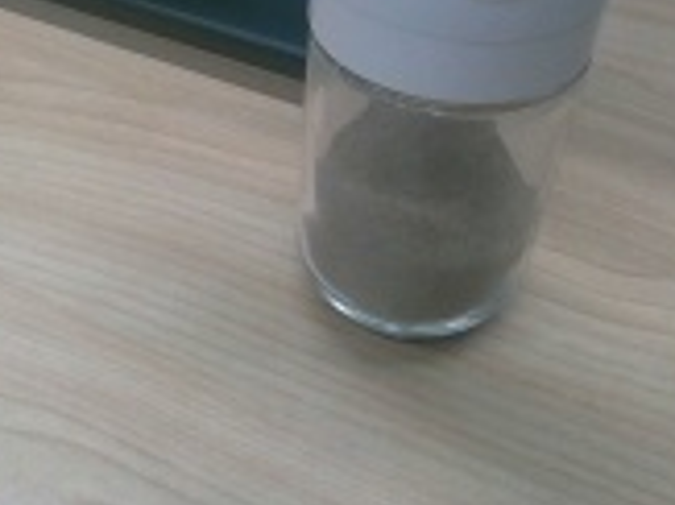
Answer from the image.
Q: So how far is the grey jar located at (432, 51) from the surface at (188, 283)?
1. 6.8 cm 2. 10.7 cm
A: 2.
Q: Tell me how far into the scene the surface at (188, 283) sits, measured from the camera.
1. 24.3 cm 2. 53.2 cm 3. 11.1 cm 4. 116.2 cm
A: 1.
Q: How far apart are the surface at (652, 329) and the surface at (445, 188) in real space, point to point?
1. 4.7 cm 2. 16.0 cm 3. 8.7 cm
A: 3.
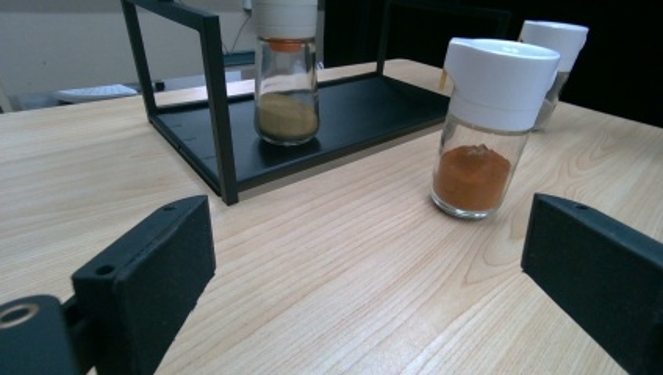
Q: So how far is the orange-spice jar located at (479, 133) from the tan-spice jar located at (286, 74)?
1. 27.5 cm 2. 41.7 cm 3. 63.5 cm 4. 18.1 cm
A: 4.
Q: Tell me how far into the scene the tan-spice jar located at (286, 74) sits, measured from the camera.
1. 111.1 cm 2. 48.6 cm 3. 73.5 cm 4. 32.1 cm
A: 4.
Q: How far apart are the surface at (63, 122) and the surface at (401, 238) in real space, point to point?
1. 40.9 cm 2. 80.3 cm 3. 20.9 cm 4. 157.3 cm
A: 1.
